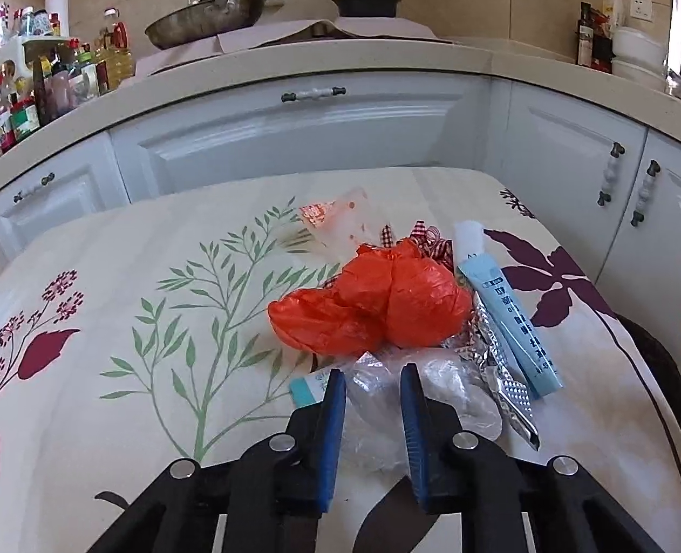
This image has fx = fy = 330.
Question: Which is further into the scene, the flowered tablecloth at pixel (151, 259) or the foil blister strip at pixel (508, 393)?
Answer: The flowered tablecloth.

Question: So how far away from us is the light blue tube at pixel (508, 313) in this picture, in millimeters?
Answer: 154 mm.

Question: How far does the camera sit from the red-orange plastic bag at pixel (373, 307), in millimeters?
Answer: 146 mm.

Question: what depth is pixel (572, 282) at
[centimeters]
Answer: 20.8 cm.

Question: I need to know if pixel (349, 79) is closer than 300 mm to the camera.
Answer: Nope.

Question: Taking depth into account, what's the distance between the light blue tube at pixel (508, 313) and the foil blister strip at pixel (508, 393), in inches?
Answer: 1.8 in.

